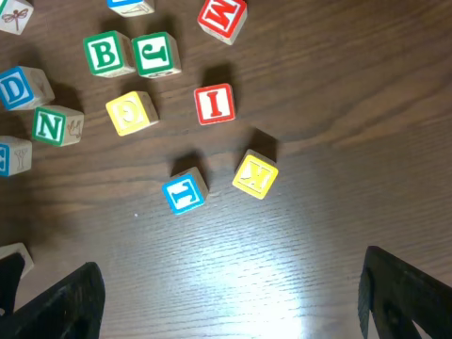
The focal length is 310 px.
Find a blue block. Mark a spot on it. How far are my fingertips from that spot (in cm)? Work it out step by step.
Where the fingertips would meet: pixel (222, 280), depth ≈ 9.5 cm
Blue block: pixel (183, 193), depth ≈ 27.1 cm
Ahead = object depth − fingertip depth = 27.1 − 9.5 = 17.6 cm
Right of the fingertips ≈ -3.5 cm
Down from the fingertips ≈ -1.2 cm
Total distance = √(ahead² + right² + down²) = √(17.6² + (-3.5)² + (-1.2)²) = 18.0 cm
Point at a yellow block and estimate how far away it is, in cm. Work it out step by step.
Pixel: (133, 113)
Opposite edges: (113, 121), (151, 103)
Size in the image = √((151 − 113)² + (121 − 103)²) = 42 px
Real size ≈ 3.7 cm
Distance from the camera = focal length × real size / size in the image = 310 × 3.7 / 42 = 27.3 cm
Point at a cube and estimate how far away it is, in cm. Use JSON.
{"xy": [155, 46], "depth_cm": 24.7}
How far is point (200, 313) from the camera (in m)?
0.330
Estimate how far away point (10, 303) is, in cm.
28.3
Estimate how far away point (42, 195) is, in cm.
31.7
